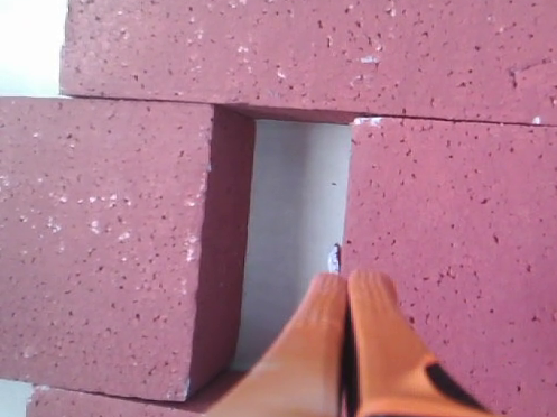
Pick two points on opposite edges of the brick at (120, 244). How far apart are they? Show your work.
Real size ≈ 12.1 cm
Endpoints: (115, 394), (125, 100)
Size in pixels = √((125 - 115)² + (394 - 100)²) = 294 px
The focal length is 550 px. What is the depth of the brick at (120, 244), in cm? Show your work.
Depth = focal length · real size / size in pixels = 550 · 12.1 / 294 = 22.6 cm
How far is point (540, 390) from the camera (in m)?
0.20
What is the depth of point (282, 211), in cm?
26.6
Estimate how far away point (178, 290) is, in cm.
22.5
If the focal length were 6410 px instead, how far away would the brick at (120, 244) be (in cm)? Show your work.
Depth = focal length · real size / size in pixels = 6410 · 12.1 / 294 = 263.8 cm
